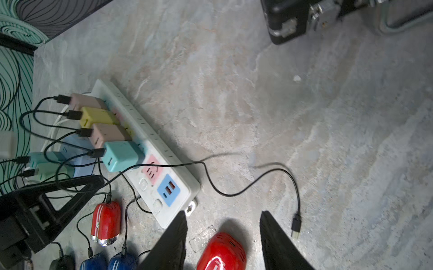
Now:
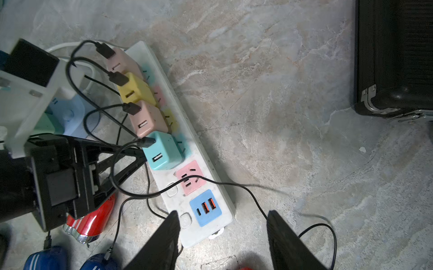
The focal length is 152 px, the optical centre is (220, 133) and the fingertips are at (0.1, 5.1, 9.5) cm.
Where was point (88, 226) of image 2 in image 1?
[105, 232]
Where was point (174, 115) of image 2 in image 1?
[130, 125]
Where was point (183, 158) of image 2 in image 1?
[143, 156]
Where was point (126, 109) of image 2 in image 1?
[80, 134]
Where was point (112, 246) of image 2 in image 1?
[124, 243]
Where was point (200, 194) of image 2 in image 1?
[162, 181]
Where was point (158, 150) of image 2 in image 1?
[109, 156]
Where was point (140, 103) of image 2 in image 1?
[92, 126]
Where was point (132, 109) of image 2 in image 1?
[86, 133]
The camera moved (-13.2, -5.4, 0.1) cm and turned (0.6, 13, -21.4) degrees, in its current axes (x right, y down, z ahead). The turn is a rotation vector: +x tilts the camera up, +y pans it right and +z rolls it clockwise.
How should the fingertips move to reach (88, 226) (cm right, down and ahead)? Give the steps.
Same point in image 1: (105, 232)
Lens distortion: small
Without the rotation = (105, 232) rotated by (-0.6, -13, 21.4) degrees = (-4, 192)
Shift in x = -4 - 88 = -92 px
Pixels from centre = -4 - 220 = -224 px
Depth = (focal length * move right - pixels from centre * move ahead) / shift = (152 * (-13.2) - (-224) * 0.1) / (-92) = (-2006.4 - (-22.4)) / (-92) = -1984 / (-92) = 21.6 cm
Right of the camera: about -18.8 cm
Down from the camera: about 12.4 cm
From the fingertips = (right, down, depth) - fingertips = (-18.8, 12.4, 21.6) - (0.1, 5.1, 9.5) = (-18.9, 7.3, 12.1) cm
Between the fingers? no
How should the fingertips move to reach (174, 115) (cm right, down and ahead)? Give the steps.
Same point in image 1: (130, 125)
Lens distortion: small
Without the rotation = (130, 125) rotated by (-0.6, -13, 21.4) degrees = (88, 80)
Shift in x = 88 - 174 = -86 px
Pixels from centre = 88 - 220 = -132 px
Depth = (focal length * move right - pixels from centre * move ahead) / shift = (152 * (-13.2) - (-132) * 0.1) / (-86) = (-2006.4 - (-13.2)) / (-86) = -1993.2 / (-86) = 23.2 cm
Right of the camera: about -7.0 cm
Down from the camera: about -2.5 cm
From the fingertips = (right, down, depth) - fingertips = (-7.0, -2.5, 23.2) - (0.1, 5.1, 9.5) = (-7.1, -7.6, 13.7) cm
Between the fingers? no
